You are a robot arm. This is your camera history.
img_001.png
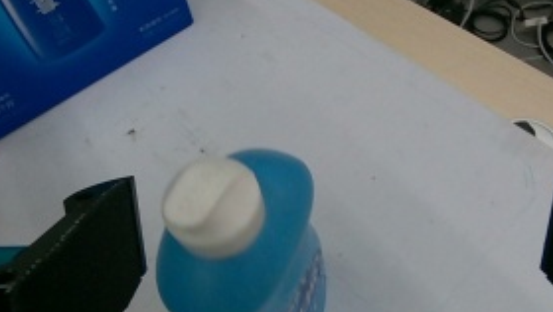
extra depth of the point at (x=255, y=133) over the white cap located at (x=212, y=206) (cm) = 26.4
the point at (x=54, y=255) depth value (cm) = 6.9
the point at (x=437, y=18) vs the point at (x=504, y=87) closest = point at (x=504, y=87)
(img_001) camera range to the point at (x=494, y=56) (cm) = 43.2
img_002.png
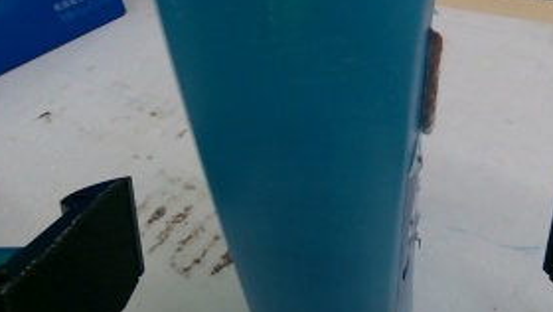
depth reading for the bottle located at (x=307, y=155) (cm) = 6.5
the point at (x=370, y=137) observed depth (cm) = 6.4
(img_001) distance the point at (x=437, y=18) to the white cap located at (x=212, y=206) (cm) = 43.0
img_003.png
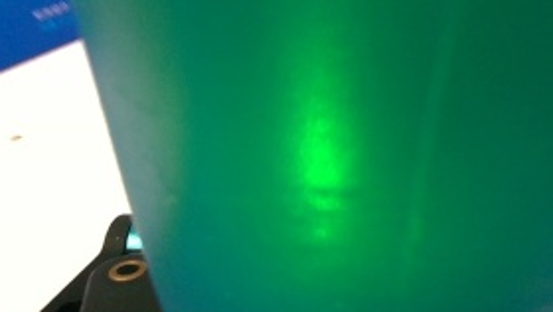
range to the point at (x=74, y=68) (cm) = 31.6
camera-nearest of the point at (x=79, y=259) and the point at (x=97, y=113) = point at (x=79, y=259)
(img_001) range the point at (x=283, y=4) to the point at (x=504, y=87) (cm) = 25.1
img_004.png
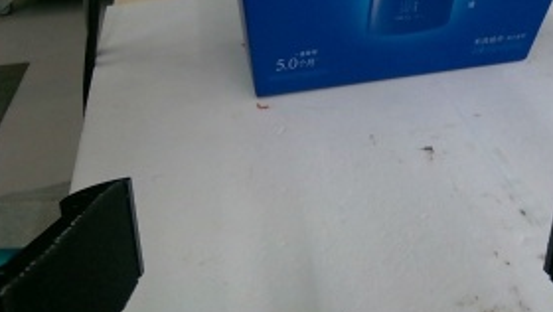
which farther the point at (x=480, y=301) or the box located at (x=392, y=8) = box located at (x=392, y=8)
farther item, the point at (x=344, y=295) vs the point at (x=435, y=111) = point at (x=435, y=111)
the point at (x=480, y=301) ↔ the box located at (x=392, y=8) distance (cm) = 21.2
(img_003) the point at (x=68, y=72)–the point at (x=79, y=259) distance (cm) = 17.8
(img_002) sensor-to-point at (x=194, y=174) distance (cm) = 22.1
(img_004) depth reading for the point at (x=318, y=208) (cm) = 28.2
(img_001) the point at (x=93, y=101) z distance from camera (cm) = 44.1
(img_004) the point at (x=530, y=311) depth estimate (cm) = 22.4
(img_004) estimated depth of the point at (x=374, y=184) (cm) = 29.2
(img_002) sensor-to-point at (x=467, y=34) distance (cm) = 29.1
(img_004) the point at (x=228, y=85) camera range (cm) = 37.8
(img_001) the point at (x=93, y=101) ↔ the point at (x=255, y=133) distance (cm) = 17.5
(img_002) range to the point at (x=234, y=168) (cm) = 7.2
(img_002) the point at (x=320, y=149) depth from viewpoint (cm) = 6.4
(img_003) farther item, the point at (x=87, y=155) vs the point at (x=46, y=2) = point at (x=46, y=2)
